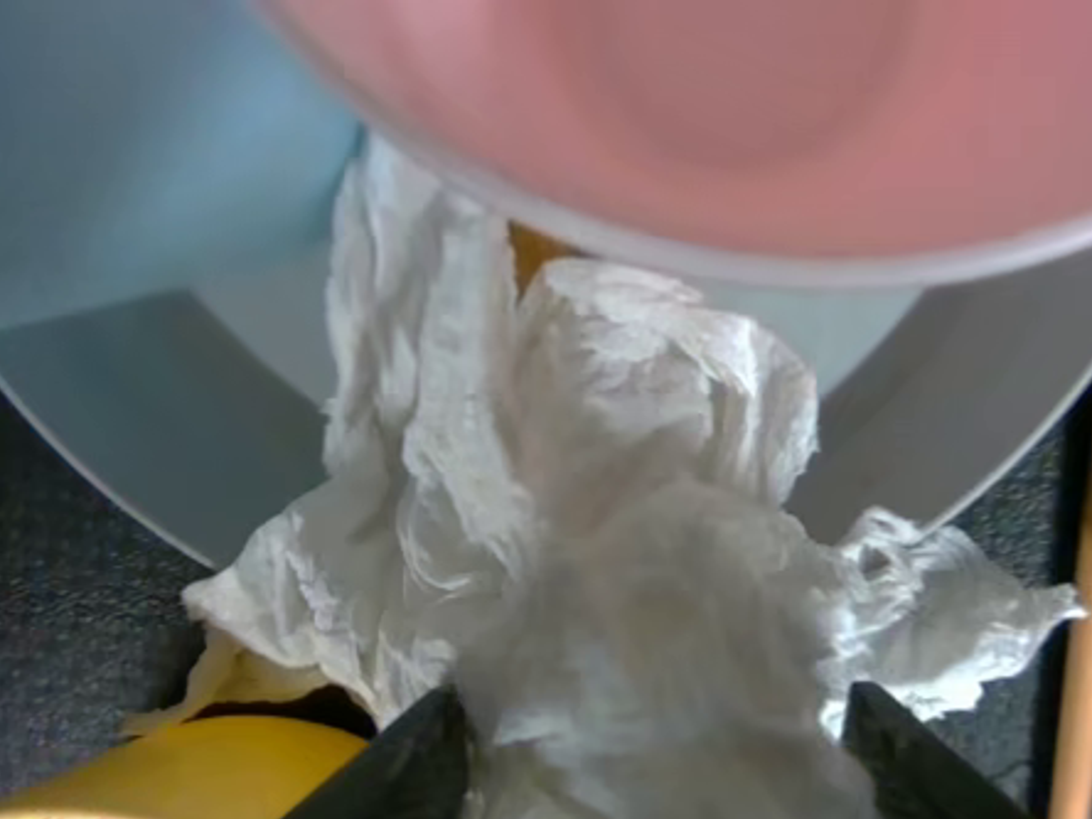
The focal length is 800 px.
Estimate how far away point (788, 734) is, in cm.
8.1
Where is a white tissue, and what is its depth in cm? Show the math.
Position in the image: (547, 552)
Edges: (482, 745), (756, 324)
Span in the image = √((756 - 482)² + (745 - 324)²) = 502 px
Physical span ≈ 5.9 cm
Depth = focal length × physical span / span in the image = 800 × 5.9 / 502 = 9.4 cm
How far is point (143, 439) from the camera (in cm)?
12.8
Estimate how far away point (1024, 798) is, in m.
0.14
